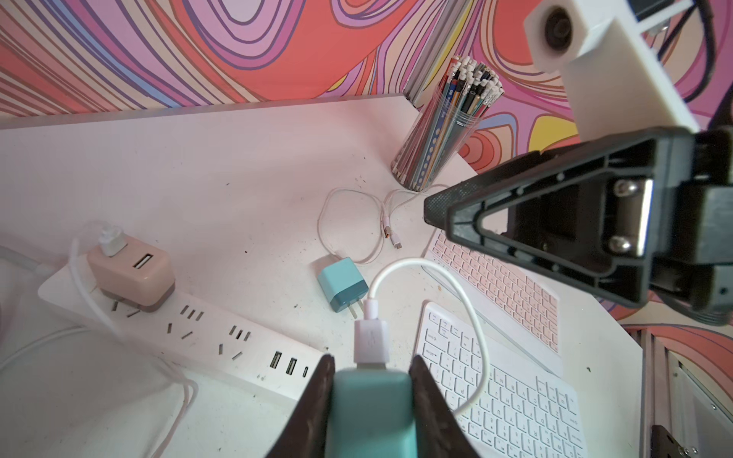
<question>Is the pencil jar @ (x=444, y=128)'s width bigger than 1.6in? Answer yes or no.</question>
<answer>yes</answer>
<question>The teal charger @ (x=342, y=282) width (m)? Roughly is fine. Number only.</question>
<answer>0.04</answer>
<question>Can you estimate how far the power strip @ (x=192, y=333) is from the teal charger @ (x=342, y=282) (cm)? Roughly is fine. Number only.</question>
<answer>14</answer>
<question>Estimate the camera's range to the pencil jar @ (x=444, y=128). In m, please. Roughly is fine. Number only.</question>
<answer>0.37</answer>
